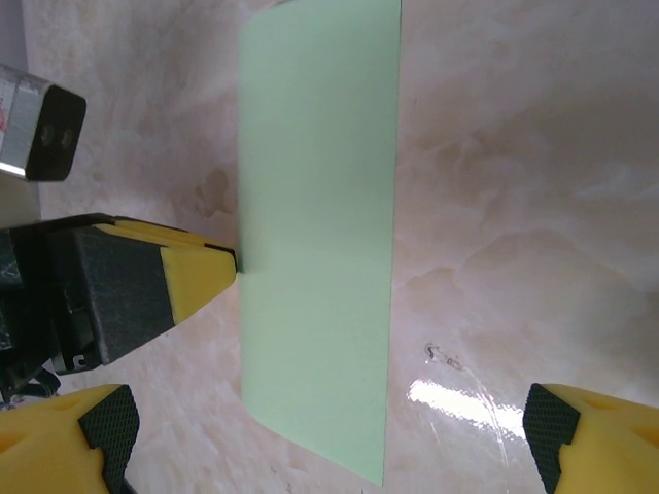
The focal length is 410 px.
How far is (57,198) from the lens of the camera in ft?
1.72

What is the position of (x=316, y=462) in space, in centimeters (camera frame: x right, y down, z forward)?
(-0.6, 10.1, 19.2)

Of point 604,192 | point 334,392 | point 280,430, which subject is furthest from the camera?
point 280,430

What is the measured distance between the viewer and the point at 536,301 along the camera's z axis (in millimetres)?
116

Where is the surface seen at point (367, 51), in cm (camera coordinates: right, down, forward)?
(1.4, -7.5, 15.1)

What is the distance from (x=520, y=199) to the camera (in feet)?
0.38

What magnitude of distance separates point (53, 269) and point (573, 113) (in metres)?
0.20

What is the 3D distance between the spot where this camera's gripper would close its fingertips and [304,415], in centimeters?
11.2

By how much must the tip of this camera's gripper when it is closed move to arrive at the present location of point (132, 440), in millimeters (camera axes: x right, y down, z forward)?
(-47, 9, 0)

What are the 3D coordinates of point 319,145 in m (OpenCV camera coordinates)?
(-0.004, -0.045, 0.173)

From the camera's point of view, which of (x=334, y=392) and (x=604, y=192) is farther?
(x=334, y=392)

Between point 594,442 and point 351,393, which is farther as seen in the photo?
point 351,393

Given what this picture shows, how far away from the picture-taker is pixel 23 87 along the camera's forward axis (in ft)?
0.52

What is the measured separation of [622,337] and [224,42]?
0.725 ft

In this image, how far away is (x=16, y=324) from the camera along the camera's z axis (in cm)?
15.2

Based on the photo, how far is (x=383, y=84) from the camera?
0.15m

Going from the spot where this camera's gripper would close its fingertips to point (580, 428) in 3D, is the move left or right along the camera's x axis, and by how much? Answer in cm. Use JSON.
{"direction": "right", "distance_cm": 4.6}

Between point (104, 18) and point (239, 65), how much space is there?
226 mm

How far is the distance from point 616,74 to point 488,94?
3.2 centimetres

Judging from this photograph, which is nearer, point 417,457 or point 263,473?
point 417,457

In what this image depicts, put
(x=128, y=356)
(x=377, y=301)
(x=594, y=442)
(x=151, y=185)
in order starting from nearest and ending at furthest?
1. (x=594, y=442)
2. (x=377, y=301)
3. (x=151, y=185)
4. (x=128, y=356)

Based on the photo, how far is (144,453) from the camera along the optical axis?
0.36 meters

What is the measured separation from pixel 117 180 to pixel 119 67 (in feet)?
0.31

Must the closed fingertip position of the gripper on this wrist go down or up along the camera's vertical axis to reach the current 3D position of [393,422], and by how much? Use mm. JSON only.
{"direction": "down", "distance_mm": 31}

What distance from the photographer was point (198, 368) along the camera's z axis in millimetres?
272

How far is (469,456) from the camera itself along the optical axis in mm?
135
